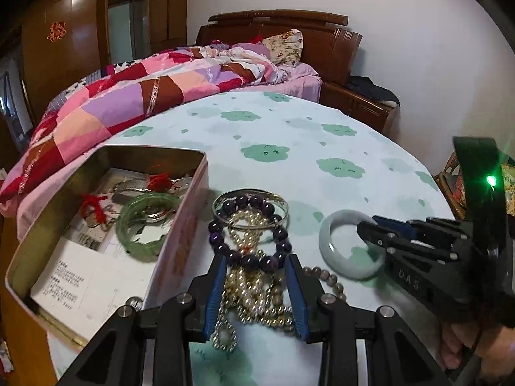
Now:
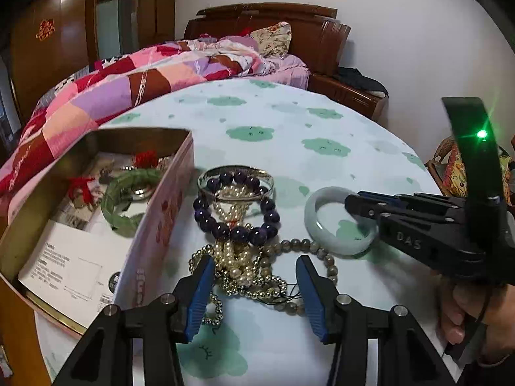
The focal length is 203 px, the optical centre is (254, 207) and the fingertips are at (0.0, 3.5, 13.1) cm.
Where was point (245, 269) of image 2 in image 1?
[258, 297]
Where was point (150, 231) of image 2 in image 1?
[167, 264]
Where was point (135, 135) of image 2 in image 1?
[148, 152]
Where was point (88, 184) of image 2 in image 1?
[101, 202]
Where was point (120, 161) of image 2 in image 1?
[134, 181]
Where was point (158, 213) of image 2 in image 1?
[175, 243]
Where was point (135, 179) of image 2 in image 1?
[149, 202]
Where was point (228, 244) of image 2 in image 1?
[241, 272]
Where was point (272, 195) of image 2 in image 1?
[286, 223]
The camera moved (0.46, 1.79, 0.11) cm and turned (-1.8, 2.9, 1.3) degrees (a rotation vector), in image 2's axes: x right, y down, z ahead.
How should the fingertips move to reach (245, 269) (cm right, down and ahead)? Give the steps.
In image 1: (258, 297)
Lens distortion: too large to triangulate
Depth by eye ≈ 13.2 cm
Right of the camera ≈ -0.6 cm
Down from the camera ≈ 4.2 cm
Offset = (right, down, depth) - fingertips = (-0.6, 4.2, 13.2) - (0.0, 3.5, 13.1) = (-0.6, 0.7, 0.1) cm
Between the fingers? yes
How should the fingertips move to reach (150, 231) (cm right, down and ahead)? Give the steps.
In image 1: (167, 264)
Lens distortion: too large to triangulate
Depth by eye ≈ 11.2 cm
Right of the camera ≈ -6.4 cm
Down from the camera ≈ 1.4 cm
Offset = (right, down, depth) - fingertips = (-6.4, 1.4, 11.2) - (0.0, 3.5, 13.1) = (-6.4, -2.1, -1.9) cm
Between the fingers? no
